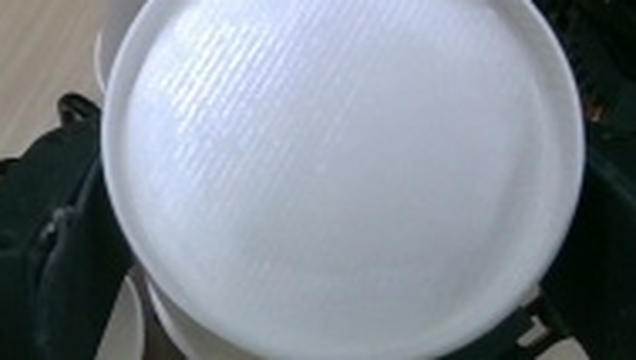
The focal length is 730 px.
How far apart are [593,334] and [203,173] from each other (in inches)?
1.94

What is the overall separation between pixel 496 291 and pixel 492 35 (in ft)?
0.095

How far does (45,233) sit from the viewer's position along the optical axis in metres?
0.072

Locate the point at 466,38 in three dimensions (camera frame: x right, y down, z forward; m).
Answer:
(0.017, -0.016, 0.084)

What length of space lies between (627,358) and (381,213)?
0.031m

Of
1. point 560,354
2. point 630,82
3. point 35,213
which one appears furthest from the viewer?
point 560,354

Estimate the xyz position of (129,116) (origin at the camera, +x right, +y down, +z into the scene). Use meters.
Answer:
(-0.021, -0.007, 0.080)

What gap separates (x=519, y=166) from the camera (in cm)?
8.1

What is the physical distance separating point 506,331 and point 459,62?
7.4cm

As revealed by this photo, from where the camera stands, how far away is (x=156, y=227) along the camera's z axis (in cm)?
7.7

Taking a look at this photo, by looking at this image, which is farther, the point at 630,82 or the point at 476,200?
the point at 630,82

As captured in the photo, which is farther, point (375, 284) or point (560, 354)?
point (560, 354)

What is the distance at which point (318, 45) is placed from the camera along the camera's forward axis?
0.082m

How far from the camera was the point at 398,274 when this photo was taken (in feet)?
0.252

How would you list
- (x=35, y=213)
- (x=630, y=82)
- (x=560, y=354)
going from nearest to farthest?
(x=35, y=213) < (x=630, y=82) < (x=560, y=354)

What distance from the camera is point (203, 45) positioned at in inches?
3.22

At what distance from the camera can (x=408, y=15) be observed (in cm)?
8.4

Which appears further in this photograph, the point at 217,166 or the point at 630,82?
the point at 630,82

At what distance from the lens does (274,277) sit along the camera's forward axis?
75 millimetres

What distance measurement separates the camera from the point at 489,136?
0.267 ft

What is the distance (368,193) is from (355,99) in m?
0.010

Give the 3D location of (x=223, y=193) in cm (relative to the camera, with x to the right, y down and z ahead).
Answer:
(-1.0, 0.1, 7.7)
